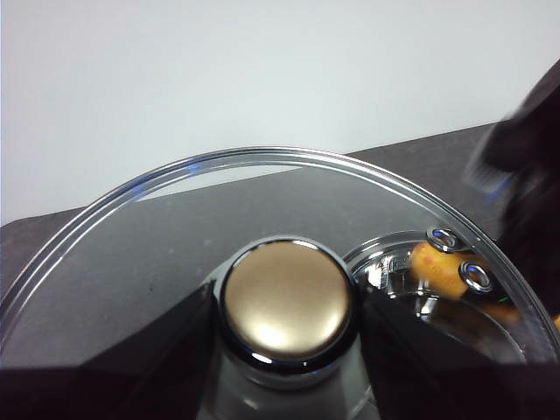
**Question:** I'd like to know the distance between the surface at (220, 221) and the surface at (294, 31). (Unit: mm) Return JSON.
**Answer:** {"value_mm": 374}

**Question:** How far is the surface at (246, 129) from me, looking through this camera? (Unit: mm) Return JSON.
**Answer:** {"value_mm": 814}

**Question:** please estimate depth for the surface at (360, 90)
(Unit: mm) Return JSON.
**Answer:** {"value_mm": 820}

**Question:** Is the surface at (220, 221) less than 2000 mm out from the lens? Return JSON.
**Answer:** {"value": true}

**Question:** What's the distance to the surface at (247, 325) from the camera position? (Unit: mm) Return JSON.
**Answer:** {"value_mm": 100}

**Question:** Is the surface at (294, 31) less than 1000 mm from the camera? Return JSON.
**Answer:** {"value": true}

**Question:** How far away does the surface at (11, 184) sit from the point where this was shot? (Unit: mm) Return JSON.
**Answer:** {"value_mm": 782}

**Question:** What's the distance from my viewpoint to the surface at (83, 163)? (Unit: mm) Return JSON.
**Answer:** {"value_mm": 784}

